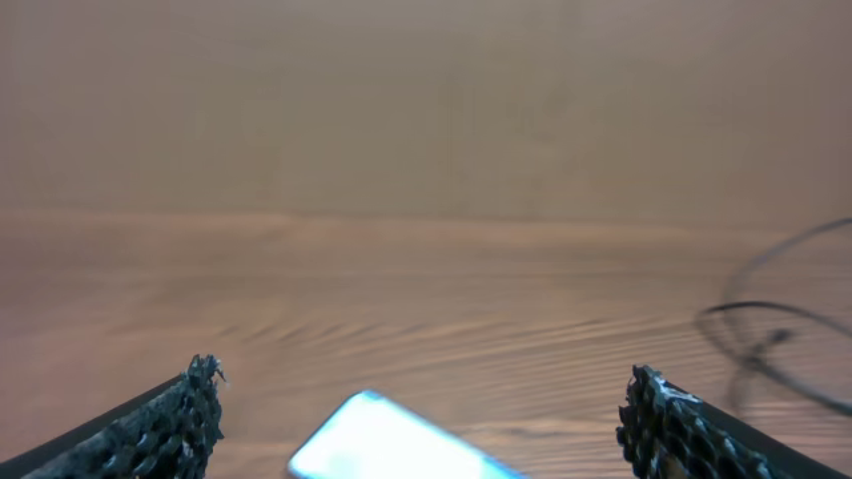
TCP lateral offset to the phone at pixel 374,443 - Left: 3.4 cm
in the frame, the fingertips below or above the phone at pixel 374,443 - Above
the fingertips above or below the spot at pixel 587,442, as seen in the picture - Above
